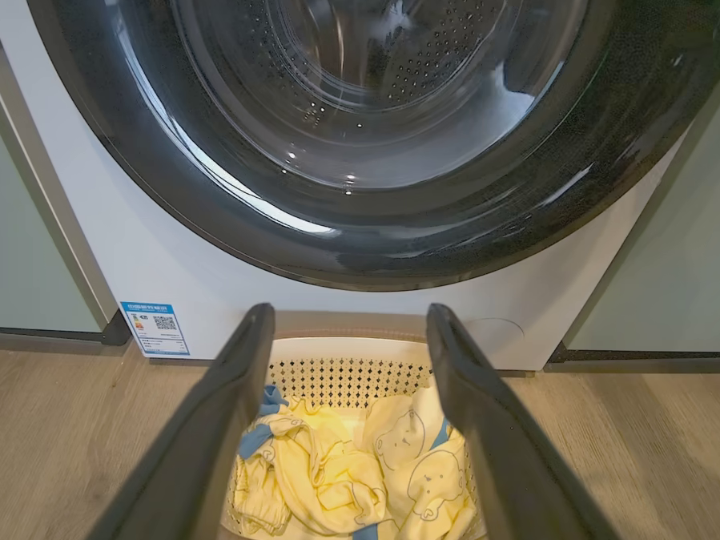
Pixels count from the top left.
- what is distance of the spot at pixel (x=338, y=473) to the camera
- 44 cm
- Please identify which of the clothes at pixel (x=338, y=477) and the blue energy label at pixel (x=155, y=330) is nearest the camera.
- The clothes
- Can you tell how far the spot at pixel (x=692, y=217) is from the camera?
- 40 cm
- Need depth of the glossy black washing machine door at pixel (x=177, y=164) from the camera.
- 33 cm
